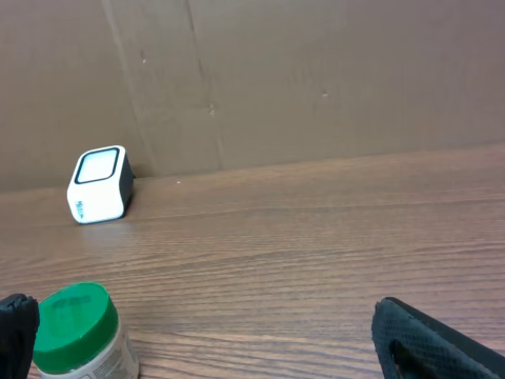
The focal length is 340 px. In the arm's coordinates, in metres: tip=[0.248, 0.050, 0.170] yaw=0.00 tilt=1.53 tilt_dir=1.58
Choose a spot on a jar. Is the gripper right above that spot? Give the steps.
Jar: at (82, 343)
Going straight down, the gripper lands: below the image
Gap right in the image ≈ -0.113 m
Gap up in the image ≈ 0.091 m
Image right, in the arm's axes = (cos(yaw), sin(yaw)) = (cos(0.00), sin(0.00)) = (1.000, 0.000)
Image up, in the arm's axes = (-sin(yaw), cos(yaw)) = (0.000, 1.000)
Move = gap right * image right + gap up * image up = -0.113 * (1.000, 0.000) + 0.091 * (0.000, 1.000) = (-0.113, 0.091) m
New position = tip + move = (0.248, 0.050) + (-0.113, 0.091) = (0.135, 0.141) m
Distance to move = sqrt((-0.113)^2 + 0.091^2) = 0.145 m
Lined up (within 0.02 m)? 0.145 >= 0.02, so no
